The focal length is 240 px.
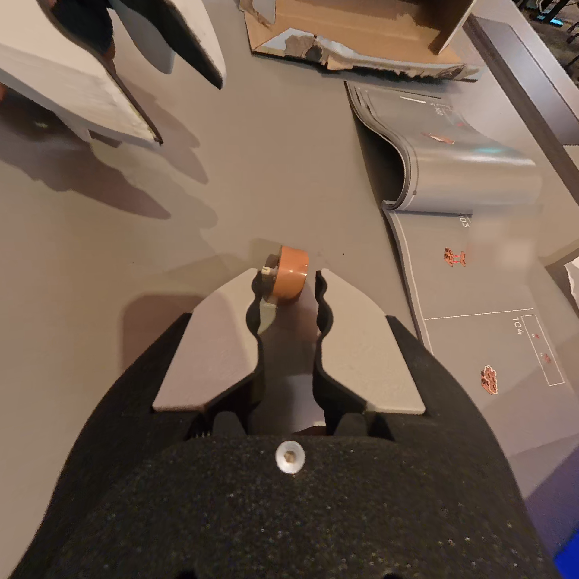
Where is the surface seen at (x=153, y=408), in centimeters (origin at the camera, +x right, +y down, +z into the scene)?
(-3.4, 3.0, 6.2)

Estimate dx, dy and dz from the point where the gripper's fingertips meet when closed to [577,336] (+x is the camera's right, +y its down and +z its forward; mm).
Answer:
(253, 51, 69)

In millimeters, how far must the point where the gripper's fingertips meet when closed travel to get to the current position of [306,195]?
81

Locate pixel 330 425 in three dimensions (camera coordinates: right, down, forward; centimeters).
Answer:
(2.4, 7.8, 14.0)

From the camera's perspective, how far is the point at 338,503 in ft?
0.143

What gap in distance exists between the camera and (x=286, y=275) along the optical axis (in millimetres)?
132

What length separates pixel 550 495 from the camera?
16.1cm

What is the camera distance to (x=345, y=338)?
8.4 cm

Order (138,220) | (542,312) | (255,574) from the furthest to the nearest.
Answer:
1. (542,312)
2. (138,220)
3. (255,574)

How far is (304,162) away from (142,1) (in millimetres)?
133

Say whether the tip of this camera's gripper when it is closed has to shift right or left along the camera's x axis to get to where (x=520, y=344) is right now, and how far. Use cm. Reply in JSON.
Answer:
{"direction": "right", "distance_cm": 18.4}

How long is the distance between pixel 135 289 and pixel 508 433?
26.0 centimetres

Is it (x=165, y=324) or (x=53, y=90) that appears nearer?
(x=53, y=90)

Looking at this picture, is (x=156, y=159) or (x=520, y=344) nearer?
(x=156, y=159)

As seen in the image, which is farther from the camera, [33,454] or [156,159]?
[156,159]

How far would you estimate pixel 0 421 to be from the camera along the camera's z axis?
0.109 m

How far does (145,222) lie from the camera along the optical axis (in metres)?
0.154

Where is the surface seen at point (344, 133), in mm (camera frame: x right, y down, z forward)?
(51, -145, 225)

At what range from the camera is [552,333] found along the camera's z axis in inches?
8.12

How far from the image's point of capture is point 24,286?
12.7 cm

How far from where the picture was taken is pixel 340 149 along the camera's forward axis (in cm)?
21.7

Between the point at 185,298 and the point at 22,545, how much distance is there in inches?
4.68

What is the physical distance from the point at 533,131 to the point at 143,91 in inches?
17.53

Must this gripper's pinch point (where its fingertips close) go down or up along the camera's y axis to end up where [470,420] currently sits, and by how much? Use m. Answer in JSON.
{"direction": "down", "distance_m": 0.042}

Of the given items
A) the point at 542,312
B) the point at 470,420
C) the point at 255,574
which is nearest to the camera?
the point at 255,574

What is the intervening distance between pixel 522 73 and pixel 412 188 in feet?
1.296

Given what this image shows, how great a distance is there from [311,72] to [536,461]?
0.372 m
